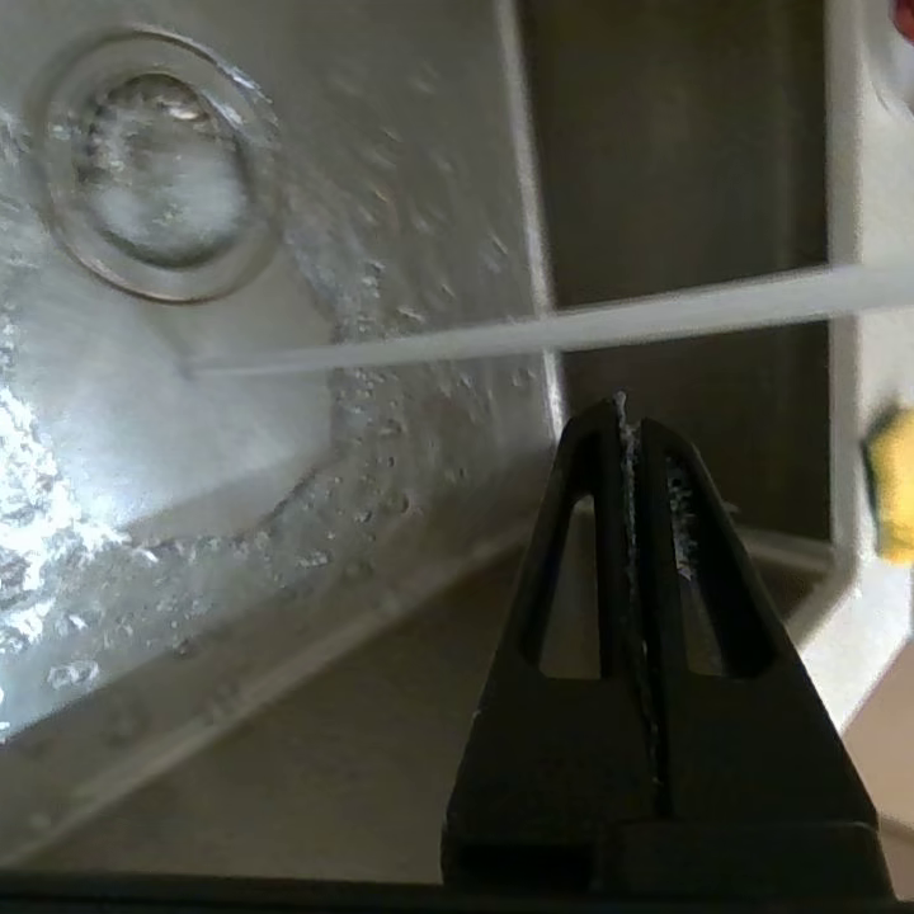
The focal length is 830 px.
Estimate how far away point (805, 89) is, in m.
0.44
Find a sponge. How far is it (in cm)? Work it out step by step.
Location: (898, 484)
Endpoints: (898, 410), (898, 564)
Size in pixels = 564 - 410 = 154 px
Real size ≈ 9.8 cm
Distance = focal length · real size / size in pixels = 830 · 9.8 / 154 = 52.8 cm
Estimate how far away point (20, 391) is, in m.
0.38
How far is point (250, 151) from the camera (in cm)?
43.7
